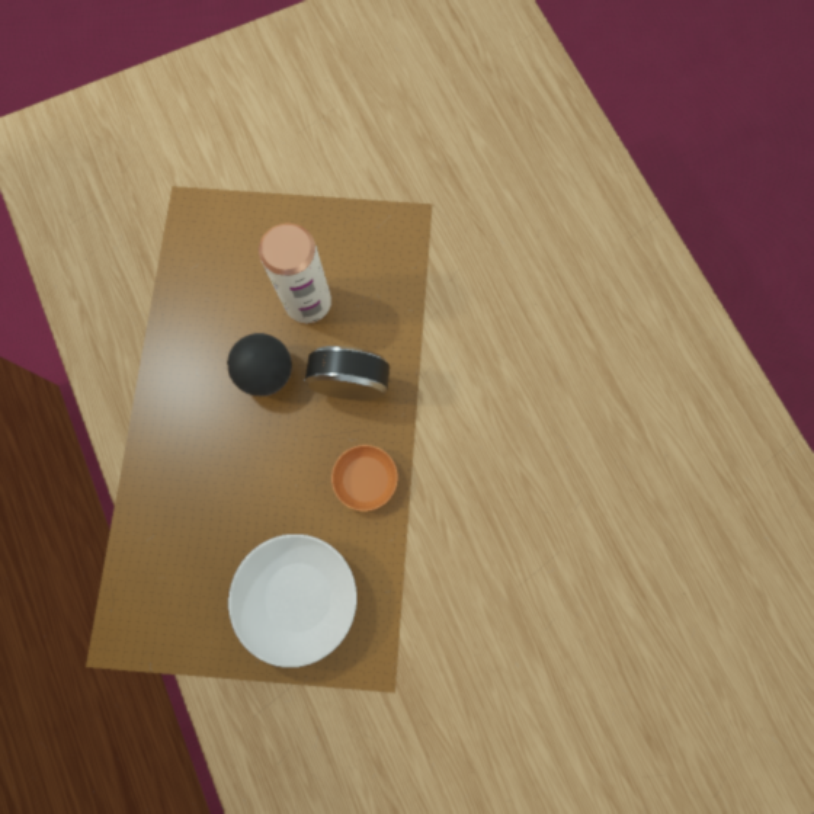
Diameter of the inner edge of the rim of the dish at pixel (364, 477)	66 mm
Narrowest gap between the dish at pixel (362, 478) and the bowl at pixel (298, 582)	43 mm
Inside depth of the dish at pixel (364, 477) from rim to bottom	16 mm
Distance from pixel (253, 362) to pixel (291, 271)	106 mm
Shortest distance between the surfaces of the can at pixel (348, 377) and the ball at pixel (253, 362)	19 mm
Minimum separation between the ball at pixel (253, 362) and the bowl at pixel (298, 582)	146 mm
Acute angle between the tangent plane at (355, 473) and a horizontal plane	0°
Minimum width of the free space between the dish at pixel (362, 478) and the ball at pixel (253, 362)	94 mm
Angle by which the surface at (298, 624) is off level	1°
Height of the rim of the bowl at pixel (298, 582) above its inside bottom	30 mm
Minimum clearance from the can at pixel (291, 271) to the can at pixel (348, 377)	50 mm
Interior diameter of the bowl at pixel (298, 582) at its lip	119 mm
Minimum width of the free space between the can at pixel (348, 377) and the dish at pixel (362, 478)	50 mm
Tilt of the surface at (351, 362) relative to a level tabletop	9°
